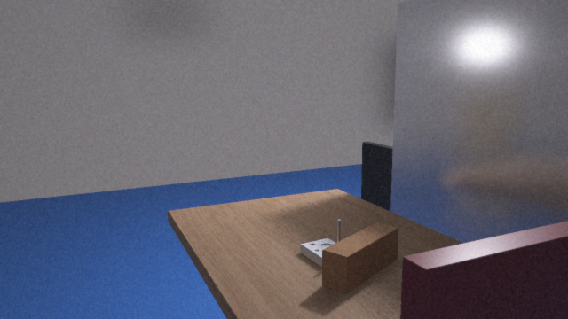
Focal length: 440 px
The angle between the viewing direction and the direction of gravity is 79 degrees.
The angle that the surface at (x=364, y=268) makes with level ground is 90 degrees.
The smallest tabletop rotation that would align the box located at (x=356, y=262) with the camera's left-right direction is 49 degrees.
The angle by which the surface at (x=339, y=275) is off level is 90 degrees.
